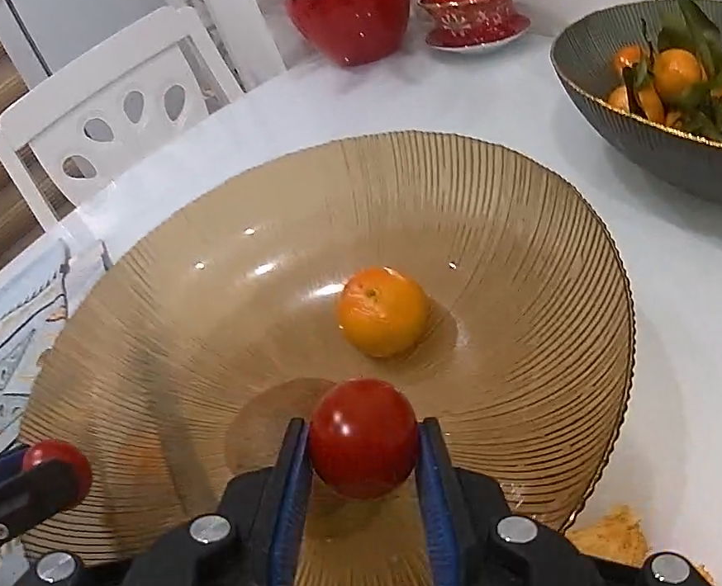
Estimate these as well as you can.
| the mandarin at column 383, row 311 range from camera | 24 cm |
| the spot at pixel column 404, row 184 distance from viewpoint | 27 cm |
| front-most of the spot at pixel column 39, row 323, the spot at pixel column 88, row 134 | the spot at pixel column 39, row 323 |
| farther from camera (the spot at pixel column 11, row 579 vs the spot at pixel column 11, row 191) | the spot at pixel column 11, row 191 |
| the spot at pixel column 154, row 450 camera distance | 24 cm |
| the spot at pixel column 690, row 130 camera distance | 25 cm |
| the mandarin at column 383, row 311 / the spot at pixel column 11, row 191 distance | 186 cm |
